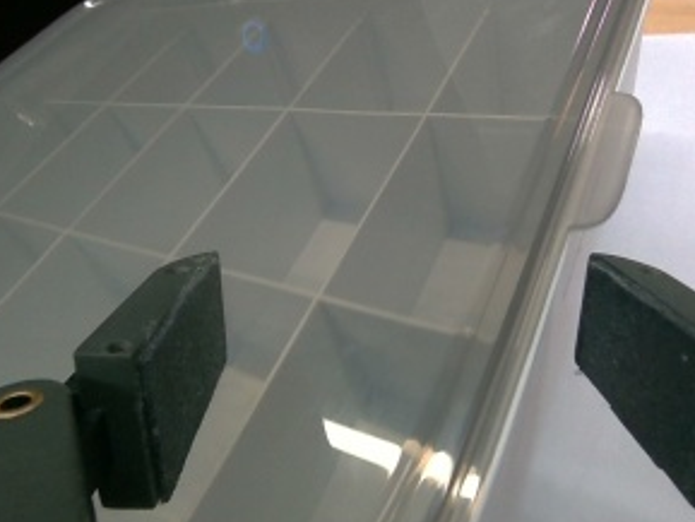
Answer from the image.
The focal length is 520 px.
**Compute the depth of the spot at pixel x=679, y=503 in camera coordinates. I need it in inches.**
5.3

**What's the depth of the spot at pixel x=554, y=366 in this frame? I need it in inches.**
6.7

**How far is the spot at pixel x=679, y=503 away from the spot at pixel x=155, y=417? I need it in inches.**
5.4

